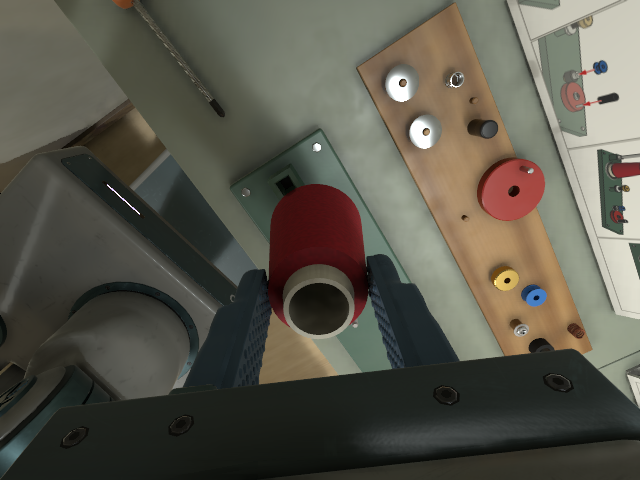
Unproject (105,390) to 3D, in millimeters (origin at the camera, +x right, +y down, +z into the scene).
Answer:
(-216, 151, 354)

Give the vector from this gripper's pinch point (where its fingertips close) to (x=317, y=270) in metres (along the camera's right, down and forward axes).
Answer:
(0.000, -0.007, -0.024)

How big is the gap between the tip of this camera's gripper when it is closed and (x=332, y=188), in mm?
72

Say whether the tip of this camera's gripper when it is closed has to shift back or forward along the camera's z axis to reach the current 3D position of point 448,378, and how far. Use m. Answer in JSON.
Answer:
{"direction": "back", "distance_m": 0.093}

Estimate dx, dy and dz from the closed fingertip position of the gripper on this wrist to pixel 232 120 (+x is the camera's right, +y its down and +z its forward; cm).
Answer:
(-7.7, -12.5, 15.0)

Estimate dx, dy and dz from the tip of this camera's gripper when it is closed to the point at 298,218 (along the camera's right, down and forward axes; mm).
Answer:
(-10, -30, 11)

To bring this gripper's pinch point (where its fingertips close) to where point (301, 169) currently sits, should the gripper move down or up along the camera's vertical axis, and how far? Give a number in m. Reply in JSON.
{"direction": "up", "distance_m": 0.082}

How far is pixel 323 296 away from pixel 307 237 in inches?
1.60

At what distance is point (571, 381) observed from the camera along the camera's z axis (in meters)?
0.065

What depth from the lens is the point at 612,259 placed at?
35.4cm

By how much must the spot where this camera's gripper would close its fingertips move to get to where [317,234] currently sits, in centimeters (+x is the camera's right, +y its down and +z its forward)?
(0.0, -2.1, -0.9)

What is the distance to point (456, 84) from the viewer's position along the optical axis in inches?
11.67

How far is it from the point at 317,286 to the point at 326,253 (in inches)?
2.07

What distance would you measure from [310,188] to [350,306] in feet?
0.303

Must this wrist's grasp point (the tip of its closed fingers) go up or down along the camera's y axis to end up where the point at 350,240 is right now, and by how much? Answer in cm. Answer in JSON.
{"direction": "up", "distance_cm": 1.9}

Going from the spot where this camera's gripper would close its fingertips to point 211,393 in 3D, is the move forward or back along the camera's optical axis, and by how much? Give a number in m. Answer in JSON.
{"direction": "back", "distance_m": 0.089}

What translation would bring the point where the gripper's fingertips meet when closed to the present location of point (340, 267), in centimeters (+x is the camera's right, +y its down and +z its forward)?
(0.9, -0.8, -1.9)

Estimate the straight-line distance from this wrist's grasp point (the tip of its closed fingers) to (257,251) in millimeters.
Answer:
206

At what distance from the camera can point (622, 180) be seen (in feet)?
0.986

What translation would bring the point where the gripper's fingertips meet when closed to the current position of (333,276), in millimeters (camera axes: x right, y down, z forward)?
(6, -5, -26)
